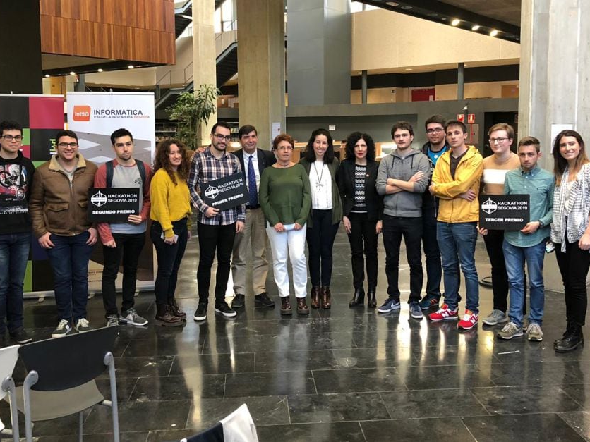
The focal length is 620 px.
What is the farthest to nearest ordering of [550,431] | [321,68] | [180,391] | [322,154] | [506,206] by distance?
[321,68] > [322,154] > [506,206] > [180,391] > [550,431]

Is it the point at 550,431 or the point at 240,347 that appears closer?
the point at 550,431

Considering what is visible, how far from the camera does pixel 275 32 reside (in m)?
13.3

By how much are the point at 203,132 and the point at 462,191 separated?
480 inches

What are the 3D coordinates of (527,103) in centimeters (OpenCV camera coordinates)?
(333, -169, 882)

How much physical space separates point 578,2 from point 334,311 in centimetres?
411

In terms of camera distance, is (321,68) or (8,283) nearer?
(8,283)

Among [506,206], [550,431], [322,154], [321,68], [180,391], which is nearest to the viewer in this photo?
[550,431]

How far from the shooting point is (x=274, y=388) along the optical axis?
4.10 m

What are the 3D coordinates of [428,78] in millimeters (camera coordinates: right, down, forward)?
(5515, -5877, 25474)

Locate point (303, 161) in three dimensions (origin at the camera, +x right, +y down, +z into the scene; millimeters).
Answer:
(83, -564, 5824)

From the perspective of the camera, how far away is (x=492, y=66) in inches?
923

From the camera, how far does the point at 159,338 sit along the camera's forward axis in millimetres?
5270

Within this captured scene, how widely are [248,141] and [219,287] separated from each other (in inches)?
55.6

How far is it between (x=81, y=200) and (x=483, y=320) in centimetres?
366

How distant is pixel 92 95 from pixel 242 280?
2412 mm

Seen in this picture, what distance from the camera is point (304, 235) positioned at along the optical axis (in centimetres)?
582

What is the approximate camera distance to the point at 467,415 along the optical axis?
3625 millimetres

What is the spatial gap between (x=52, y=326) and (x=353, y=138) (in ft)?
10.7

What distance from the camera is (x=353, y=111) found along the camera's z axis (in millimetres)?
20756

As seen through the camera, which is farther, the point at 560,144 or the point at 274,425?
the point at 560,144

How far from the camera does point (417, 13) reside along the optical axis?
1584cm

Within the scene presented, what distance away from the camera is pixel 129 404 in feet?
12.7
